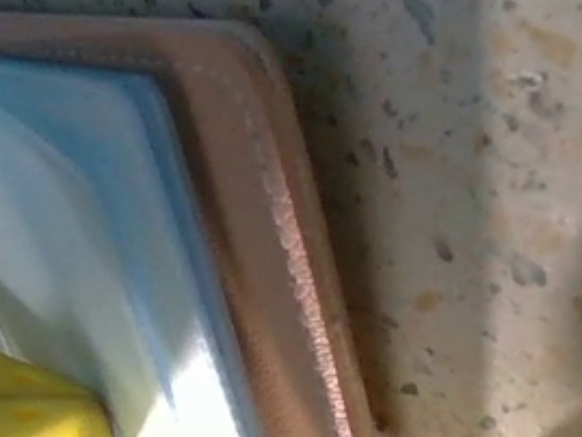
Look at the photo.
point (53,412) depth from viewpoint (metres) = 0.13
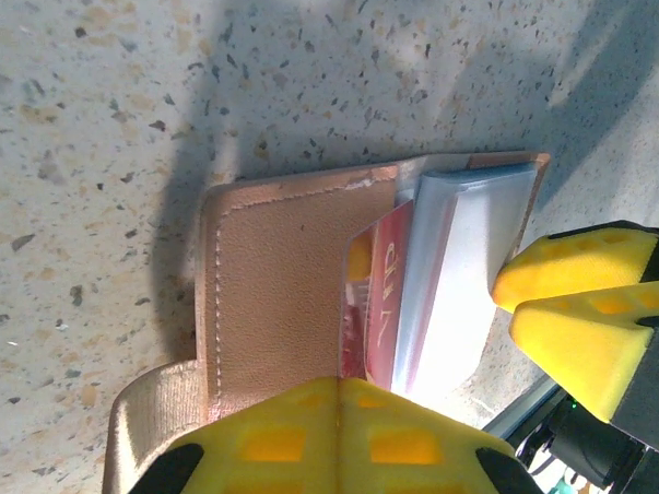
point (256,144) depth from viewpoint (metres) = 0.09
